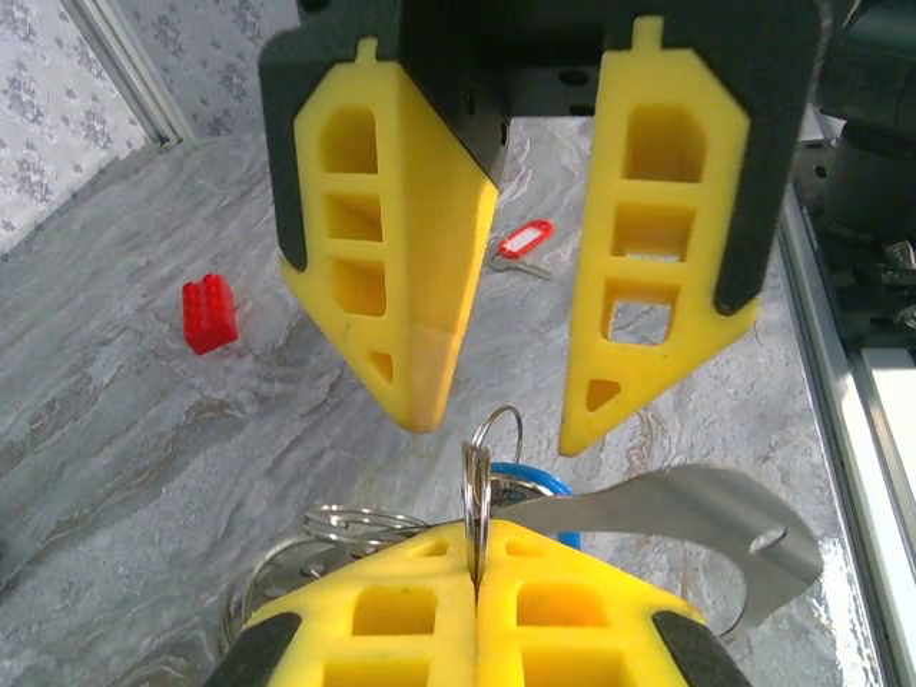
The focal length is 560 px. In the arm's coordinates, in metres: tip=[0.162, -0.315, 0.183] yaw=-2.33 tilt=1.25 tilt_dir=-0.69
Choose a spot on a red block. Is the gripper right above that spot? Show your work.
Red block: pixel (208, 307)
Going straight down, the gripper lands: below the image
Offset right in the image ≈ -0.226 m
Offset up in the image ≈ 0.267 m
Image right, in the arm's axes = (cos(yaw), sin(yaw)) = (cos(-2.33), sin(-2.33)) = (-0.688, -0.725)
Image up, in the arm's axes = (-sin(yaw), cos(yaw)) = (0.725, -0.688)
Move = offset right * image right + offset up * image up = -0.226 * (-0.688, -0.725) + 0.267 * (0.725, -0.688) = (0.349, -0.020) m
New position = tip + move = (0.162, -0.315) + (0.349, -0.020) = (0.511, -0.335) m
Distance to move = sqrt(0.349^2 + (-0.020)^2) = 0.350 m
Lined up (within 0.02 m)? 0.350 >= 0.02, so no
